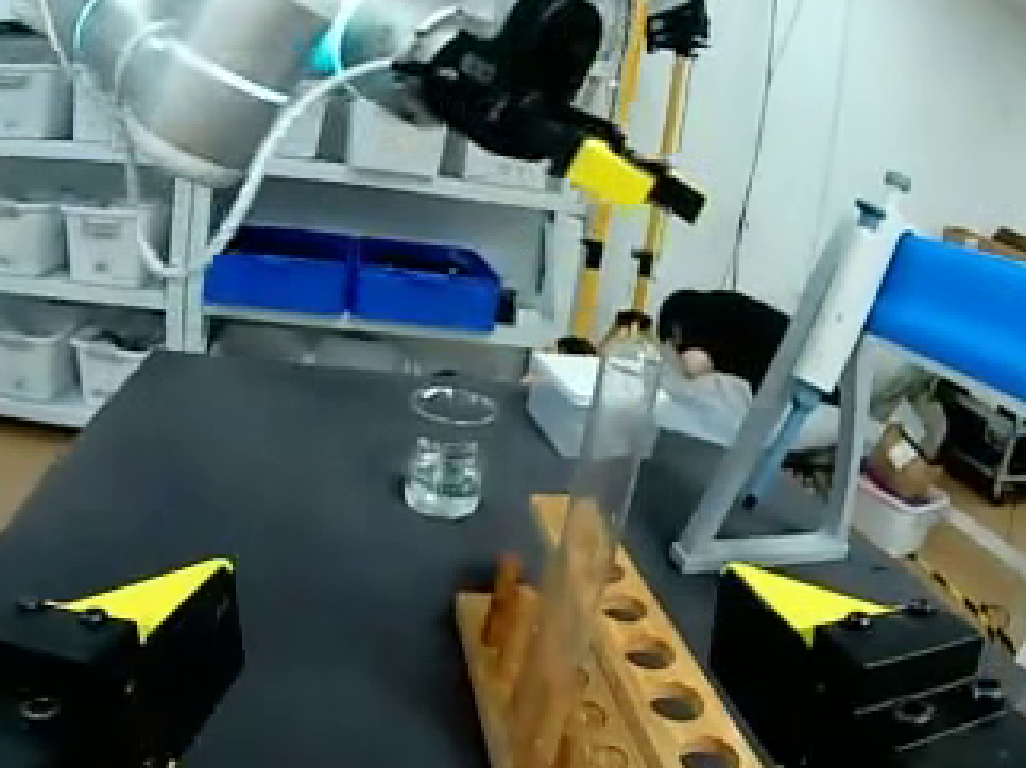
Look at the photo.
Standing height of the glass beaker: 79 millimeters
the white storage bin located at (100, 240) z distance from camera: 1718 millimeters
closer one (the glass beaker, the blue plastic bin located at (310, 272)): The glass beaker
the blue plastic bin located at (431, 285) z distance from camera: 1878 millimeters
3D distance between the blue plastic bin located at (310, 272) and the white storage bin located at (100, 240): 650 millimeters
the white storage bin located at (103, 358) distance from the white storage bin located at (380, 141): 1080 millimeters
